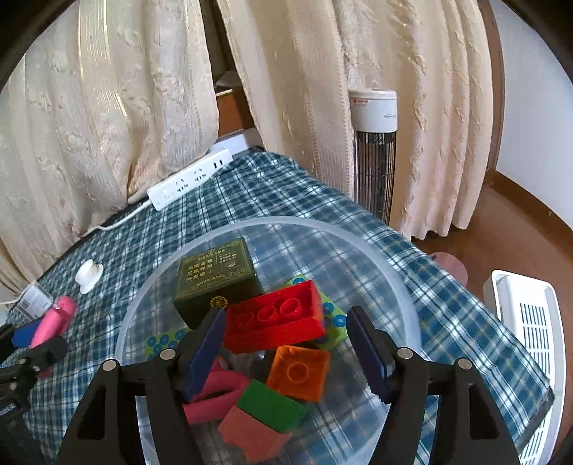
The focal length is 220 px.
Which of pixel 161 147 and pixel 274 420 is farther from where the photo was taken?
pixel 161 147

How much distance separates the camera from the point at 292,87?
370 mm

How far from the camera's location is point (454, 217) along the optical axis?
101.8 cm

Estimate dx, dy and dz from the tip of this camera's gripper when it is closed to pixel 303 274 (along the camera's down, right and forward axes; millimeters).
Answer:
(-17, 13, 65)

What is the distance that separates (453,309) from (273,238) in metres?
0.183

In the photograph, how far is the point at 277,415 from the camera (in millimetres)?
90

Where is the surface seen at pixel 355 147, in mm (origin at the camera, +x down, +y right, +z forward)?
(-234, 149, 437)

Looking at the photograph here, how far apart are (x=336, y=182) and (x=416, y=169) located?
359mm

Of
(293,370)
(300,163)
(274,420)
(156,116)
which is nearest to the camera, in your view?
(274,420)

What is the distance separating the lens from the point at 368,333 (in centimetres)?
8.5

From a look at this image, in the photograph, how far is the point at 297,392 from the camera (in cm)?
10.5

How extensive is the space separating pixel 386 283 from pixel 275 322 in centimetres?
7.7

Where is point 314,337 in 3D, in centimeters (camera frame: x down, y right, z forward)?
(4.9, 1.5, 12.0)

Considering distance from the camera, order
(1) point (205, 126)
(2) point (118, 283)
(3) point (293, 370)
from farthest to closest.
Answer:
(1) point (205, 126), (2) point (118, 283), (3) point (293, 370)

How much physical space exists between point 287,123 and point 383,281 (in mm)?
450

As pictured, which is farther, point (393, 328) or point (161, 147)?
point (161, 147)

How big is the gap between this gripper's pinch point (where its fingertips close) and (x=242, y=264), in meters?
0.054

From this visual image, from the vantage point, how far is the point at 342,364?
13.2 centimetres

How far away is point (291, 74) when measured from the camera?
1.128ft

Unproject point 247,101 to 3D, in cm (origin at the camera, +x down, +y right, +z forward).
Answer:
(-31.6, -8.5, 37.9)

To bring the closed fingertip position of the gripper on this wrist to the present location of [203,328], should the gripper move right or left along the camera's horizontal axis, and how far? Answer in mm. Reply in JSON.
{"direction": "left", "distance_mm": 40}

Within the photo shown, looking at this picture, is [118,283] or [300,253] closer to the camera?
[300,253]

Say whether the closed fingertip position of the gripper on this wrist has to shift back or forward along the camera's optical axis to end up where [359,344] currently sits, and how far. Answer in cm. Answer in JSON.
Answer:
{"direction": "back", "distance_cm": 4.0}

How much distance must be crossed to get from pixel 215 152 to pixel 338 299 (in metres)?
0.373

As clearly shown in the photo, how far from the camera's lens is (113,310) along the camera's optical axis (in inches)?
7.89

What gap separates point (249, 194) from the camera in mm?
317

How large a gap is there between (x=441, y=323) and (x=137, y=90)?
23.25 inches
